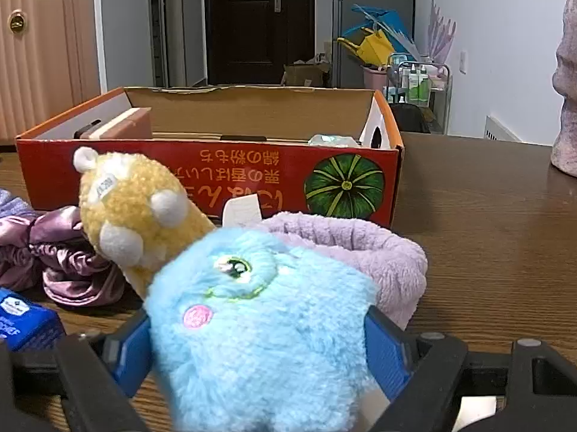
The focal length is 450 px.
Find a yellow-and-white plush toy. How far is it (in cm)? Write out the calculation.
Pixel: (139, 215)
Opposite edges: (90, 242), (167, 169)
Span in the image = √((167 - 90)² + (242 - 169)²) = 106 px
Actual span ≈ 5.1 cm
Distance = focal length × actual span / span in the image = 450 × 5.1 / 106 = 21.7 cm
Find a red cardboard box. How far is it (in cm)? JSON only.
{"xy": [238, 121], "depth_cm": 54.9}
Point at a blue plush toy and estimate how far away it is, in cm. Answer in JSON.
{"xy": [255, 320], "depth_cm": 12.3}
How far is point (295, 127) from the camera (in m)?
0.54
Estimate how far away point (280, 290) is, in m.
0.13
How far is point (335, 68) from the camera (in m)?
3.01
